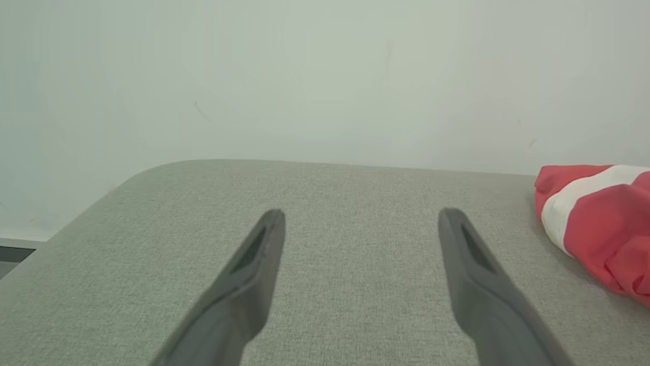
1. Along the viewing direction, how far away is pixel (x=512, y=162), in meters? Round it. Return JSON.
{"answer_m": 0.66}
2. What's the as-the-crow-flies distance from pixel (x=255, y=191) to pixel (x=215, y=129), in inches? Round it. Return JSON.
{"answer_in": 12}
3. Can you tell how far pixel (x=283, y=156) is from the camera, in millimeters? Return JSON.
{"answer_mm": 697}
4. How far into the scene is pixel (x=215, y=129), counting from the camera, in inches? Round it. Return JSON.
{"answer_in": 27}
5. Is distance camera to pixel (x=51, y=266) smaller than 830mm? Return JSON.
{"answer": true}
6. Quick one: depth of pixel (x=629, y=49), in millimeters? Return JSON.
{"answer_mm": 571}
